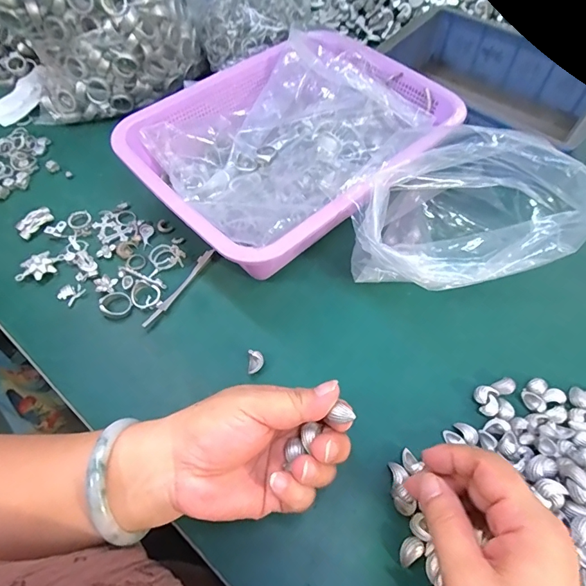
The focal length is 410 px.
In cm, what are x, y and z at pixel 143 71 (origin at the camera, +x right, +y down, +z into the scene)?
(-17.2, -25.6, 47.6)

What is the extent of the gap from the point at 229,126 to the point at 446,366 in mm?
332

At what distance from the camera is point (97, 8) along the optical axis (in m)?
0.42

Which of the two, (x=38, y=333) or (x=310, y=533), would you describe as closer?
(x=310, y=533)

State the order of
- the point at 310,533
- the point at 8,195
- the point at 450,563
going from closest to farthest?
1. the point at 450,563
2. the point at 310,533
3. the point at 8,195

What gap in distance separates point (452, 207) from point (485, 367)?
0.17 m

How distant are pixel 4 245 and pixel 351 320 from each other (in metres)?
0.35

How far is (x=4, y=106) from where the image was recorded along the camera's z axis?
1.703 feet

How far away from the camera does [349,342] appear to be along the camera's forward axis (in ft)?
1.20

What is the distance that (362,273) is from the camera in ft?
1.25

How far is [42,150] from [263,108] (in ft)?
0.86

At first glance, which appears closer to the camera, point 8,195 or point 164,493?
point 164,493

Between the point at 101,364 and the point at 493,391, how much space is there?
32.4 centimetres

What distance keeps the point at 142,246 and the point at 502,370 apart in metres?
0.35

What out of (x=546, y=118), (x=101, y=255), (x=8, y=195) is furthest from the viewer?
(x=546, y=118)

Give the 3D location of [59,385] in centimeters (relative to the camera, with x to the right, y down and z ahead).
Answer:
(-19.1, 7.6, 33.8)

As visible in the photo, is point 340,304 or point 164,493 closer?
point 164,493

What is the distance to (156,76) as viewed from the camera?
1.608ft

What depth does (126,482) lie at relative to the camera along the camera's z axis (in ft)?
0.74

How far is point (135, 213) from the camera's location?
442 mm

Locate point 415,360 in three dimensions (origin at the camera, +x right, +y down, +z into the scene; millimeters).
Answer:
(106, 59, 359)

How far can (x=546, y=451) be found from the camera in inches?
11.72

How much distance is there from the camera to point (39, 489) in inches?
9.18
